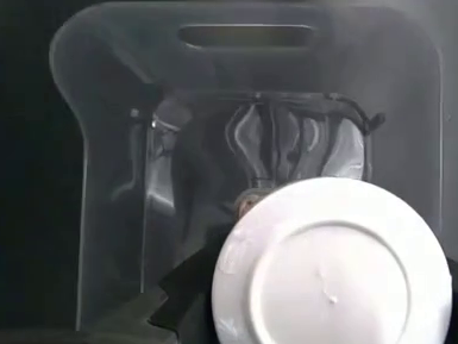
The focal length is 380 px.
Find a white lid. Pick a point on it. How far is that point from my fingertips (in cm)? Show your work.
Where the fingertips would meet: at (314, 249), depth ≈ 10.9 cm
White lid: at (332, 291), depth ≈ 7.1 cm
Forward = object depth - fingertip depth = 7.1 - 10.9 = -3.8 cm
Right of the fingertips ≈ 0.0 cm
Down from the fingertips ≈ 0.1 cm
Total distance = sqrt(forward^2 + right^2 + down^2) = sqrt((-3.8)^2 + 0.0^2 + 0.1^2) = 3.8 cm
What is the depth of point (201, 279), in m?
0.079
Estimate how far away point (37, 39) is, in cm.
22.9
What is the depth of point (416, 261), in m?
0.071
